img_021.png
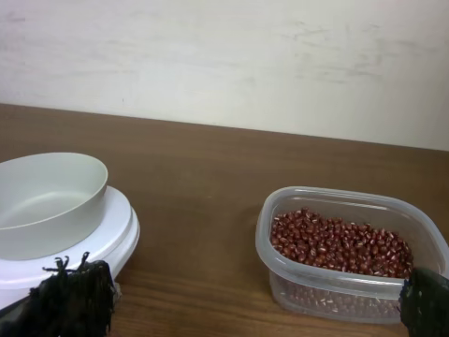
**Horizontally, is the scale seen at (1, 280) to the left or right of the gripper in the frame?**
left

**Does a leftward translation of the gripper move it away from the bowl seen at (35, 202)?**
no

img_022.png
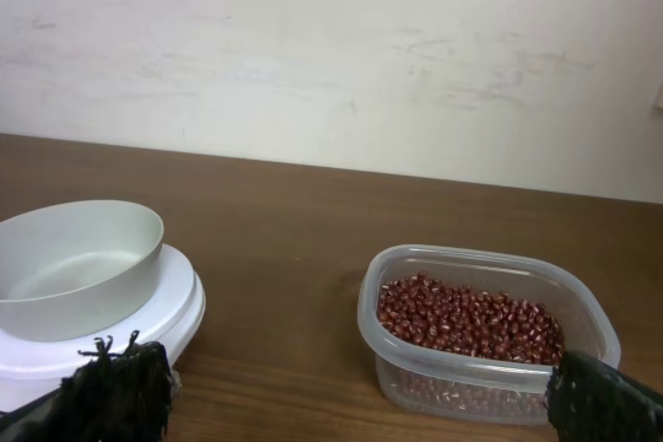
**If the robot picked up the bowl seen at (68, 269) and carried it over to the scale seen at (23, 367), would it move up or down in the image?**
down

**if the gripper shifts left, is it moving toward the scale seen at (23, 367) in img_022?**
yes

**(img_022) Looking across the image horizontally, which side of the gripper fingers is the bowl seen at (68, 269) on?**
left

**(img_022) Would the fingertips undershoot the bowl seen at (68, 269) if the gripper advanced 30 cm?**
no

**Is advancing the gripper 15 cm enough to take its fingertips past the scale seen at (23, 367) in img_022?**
yes

